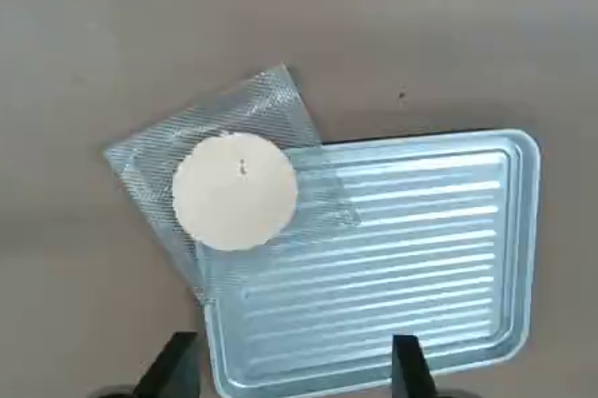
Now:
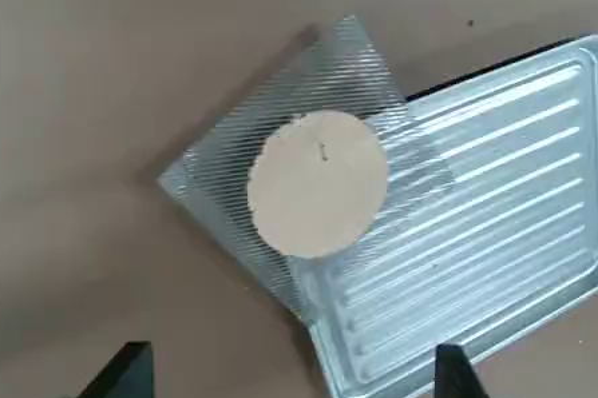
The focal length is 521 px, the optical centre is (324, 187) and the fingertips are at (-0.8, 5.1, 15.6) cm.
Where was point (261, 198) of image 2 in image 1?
[184, 189]
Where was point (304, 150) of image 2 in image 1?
[226, 161]
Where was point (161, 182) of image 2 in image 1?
[105, 154]
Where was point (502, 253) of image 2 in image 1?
[403, 299]
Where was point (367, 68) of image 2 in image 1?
[290, 109]
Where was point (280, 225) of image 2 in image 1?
[197, 216]
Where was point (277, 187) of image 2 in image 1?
[199, 185]
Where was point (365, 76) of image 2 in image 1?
[288, 115]
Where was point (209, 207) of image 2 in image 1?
[141, 185]
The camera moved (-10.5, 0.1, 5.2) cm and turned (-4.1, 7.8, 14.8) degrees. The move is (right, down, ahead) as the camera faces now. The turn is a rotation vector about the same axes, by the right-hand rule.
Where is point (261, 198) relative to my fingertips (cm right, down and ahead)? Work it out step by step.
In image 1: (184, 189)
Lens distortion: small
Corrected for the turn = (184, 189) rotated by (4.1, -7.8, -14.8) degrees = (106, 198)
Shift in x = 106 - 261 = -155 px
Pixels from centre = 106 - 324 = -218 px
Depth = (focal length × move right - pixels from centre × move ahead) / shift = (521 × (-10.5) - (-218) × 5.2) / (-155) = (-5470.5 - (-1133.6)) / (-155) = -4336.9 / (-155) = 28.0 cm
Right of the camera = (x - centre x) × depth / focal length = (261 - 324) × 28.0 / 521 = -3.4 cm
Down from the camera = (y - centre y) × depth / focal length = (198 - 187) × 28.0 / 521 = 0.6 cm
Offset = (right, down, depth) - fingertips = (-3.4, 0.6, 28.0) - (-0.8, 5.1, 15.6) = (-2.6, -4.5, 12.4) cm
Between the fingers? no
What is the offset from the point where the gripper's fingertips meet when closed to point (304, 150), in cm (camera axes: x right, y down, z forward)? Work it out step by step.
In image 1: (226, 161)
Lens distortion: small
Corrected for the turn = (226, 161) rotated by (4.1, -7.8, -14.8) degrees = (142, 159)
Shift in x = 142 - 304 = -162 px
Pixels from centre = 142 - 324 = -182 px
Depth = (focal length × move right - pixels from centre × move ahead) / shift = (521 × (-10.5) - (-182) × 5.2) / (-162) = (-5470.5 - (-946.4)) / (-162) = -4524.1 / (-162) = 27.9 cm
Right of the camera = (x - centre x) × depth / focal length = (304 - 324) × 27.9 / 521 = -1.1 cm
Down from the camera = (y - centre y) × depth / focal length = (150 - 187) × 27.9 / 521 = -2.0 cm
Offset = (right, down, depth) - fingertips = (-1.1, -2.0, 27.9) - (-0.8, 5.1, 15.6) = (-0.3, -7.1, 12.3) cm
Between the fingers? no
